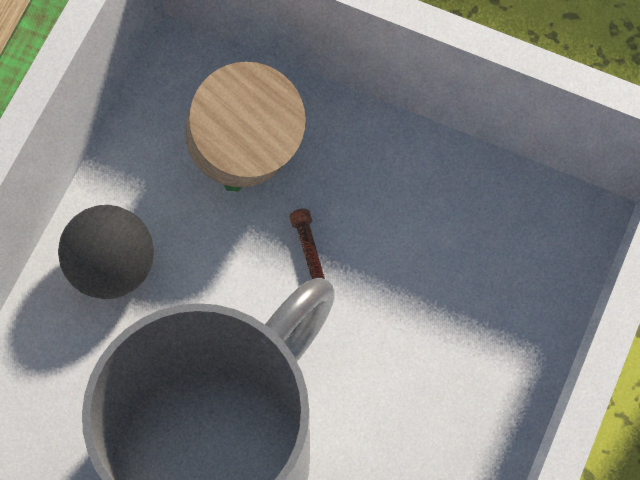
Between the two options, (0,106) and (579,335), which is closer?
(579,335)

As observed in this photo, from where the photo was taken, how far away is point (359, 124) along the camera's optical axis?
654 millimetres

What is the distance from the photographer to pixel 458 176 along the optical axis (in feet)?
2.117

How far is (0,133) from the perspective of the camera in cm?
57.3

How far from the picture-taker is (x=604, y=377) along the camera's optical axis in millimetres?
538

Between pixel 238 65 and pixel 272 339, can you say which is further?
pixel 238 65

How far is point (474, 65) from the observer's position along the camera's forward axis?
1.950 feet

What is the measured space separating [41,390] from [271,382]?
0.322 ft

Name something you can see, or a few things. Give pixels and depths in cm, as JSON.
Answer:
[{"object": "bolt", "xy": [307, 241], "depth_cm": 62.7}, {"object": "ball", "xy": [105, 251], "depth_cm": 59.2}]

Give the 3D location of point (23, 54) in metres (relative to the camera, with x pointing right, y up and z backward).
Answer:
(-0.137, 0.086, -0.671)

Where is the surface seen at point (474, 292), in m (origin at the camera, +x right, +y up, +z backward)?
(0.067, -0.023, -0.626)

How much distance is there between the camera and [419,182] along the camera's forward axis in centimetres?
64.4

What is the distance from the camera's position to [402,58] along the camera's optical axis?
2.018 ft

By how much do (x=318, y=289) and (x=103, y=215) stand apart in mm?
102

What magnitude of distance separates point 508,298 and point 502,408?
0.160 ft

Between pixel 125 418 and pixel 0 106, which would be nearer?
pixel 125 418

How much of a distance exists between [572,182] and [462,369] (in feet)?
0.329

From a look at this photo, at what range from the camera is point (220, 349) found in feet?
1.917
